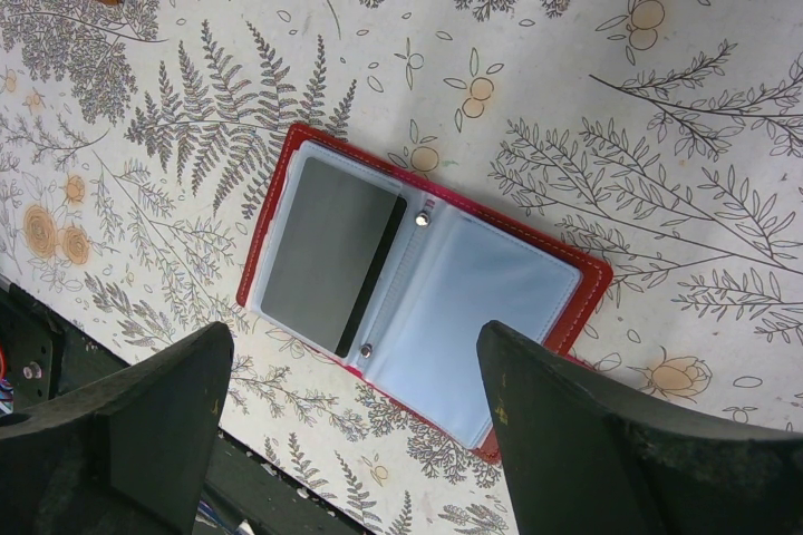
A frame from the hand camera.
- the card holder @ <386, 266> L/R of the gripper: right
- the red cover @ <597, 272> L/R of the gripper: right
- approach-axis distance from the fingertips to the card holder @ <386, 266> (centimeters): 6
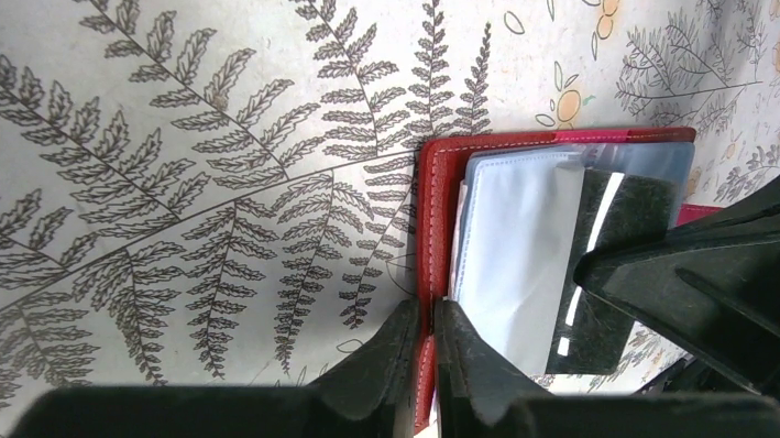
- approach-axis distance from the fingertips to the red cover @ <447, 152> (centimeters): 3
